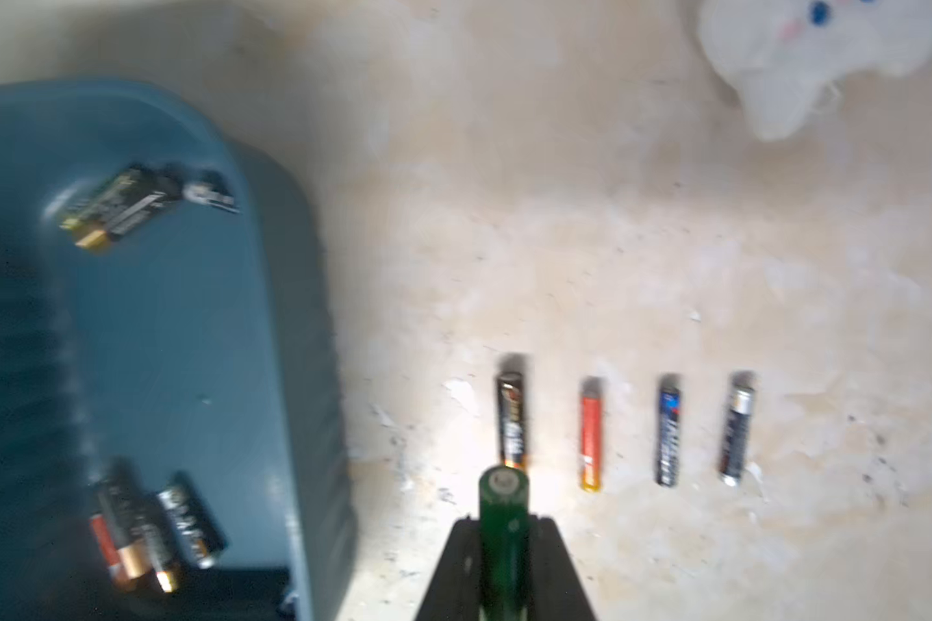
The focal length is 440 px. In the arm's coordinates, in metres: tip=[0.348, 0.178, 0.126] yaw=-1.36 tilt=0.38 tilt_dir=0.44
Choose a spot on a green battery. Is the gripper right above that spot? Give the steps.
Green battery: at (503, 499)
Spot straight below the gripper: (505, 550)
Offset right in the image ≈ 0.001 m
Offset up in the image ≈ 0.018 m
Image right, in the arm's axes = (cos(yaw), sin(yaw)) = (cos(-1.36), sin(-1.36)) = (0.209, -0.978)
Image up, in the arm's axes = (-sin(yaw), cos(yaw)) = (0.978, 0.209)
Move = offset right * image right + offset up * image up = 0.001 * (0.209, -0.978) + 0.018 * (0.978, 0.209) = (0.018, 0.003) m
New position = tip + move = (0.348, 0.178) + (0.018, 0.003) = (0.366, 0.181) m
Length of the move = sqrt(0.018^2 + 0.003^2) = 0.018 m
Lined up (within 0.02 m)? 0.018 < 0.02, so yes
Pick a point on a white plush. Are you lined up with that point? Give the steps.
White plush: at (814, 15)
Spot straight below the gripper: (505, 550)
Offset right in the image ≈ 0.099 m
Offset up in the image ≈ 0.133 m
Image right, in the arm's axes = (cos(yaw), sin(yaw)) = (cos(-1.36), sin(-1.36)) = (0.209, -0.978)
Image up, in the arm's axes = (-sin(yaw), cos(yaw)) = (0.978, 0.209)
Move = offset right * image right + offset up * image up = 0.099 * (0.209, -0.978) + 0.133 * (0.978, 0.209) = (0.151, -0.069) m
New position = tip + move = (0.348, 0.178) + (0.151, -0.069) = (0.499, 0.109) m
Length of the move = sqrt(0.151^2 + (-0.069)^2) = 0.166 m
Lined up (within 0.02 m)? 0.166 >= 0.02, so no
